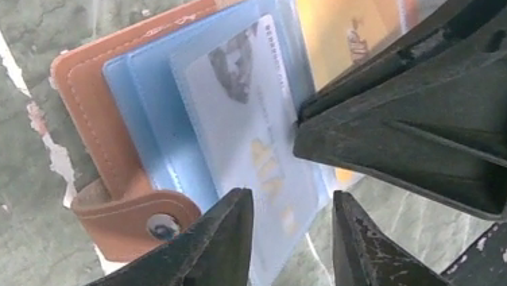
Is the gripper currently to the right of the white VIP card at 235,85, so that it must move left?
yes
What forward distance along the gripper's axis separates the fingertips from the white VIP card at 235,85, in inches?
about 1.9 inches
